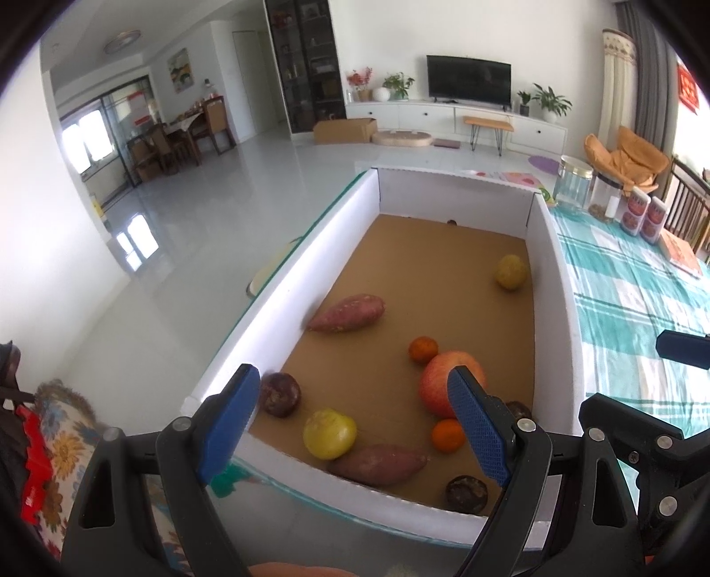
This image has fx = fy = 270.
Input: Find a white box. Give the pixel, then the depth in m.
Output: column 284, row 275, 0.28 meters
Input: Find the red apple and give the pixel.
Output: column 437, row 382
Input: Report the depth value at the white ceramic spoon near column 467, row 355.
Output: There isn't a white ceramic spoon in this view.
